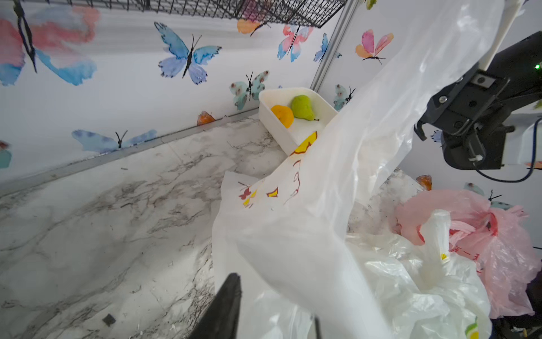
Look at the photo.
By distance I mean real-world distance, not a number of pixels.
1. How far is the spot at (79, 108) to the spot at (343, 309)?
approximately 44.9 cm
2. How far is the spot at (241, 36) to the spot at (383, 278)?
approximately 51.7 cm
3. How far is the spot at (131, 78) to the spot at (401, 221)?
approximately 64.7 cm
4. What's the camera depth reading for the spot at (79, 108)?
approximately 31.4 cm
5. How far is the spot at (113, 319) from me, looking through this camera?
approximately 24.1 cm
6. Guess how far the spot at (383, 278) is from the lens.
approximately 22.9 cm
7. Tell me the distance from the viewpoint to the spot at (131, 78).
approximately 34.0 cm
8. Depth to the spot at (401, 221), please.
approximately 47.2 cm
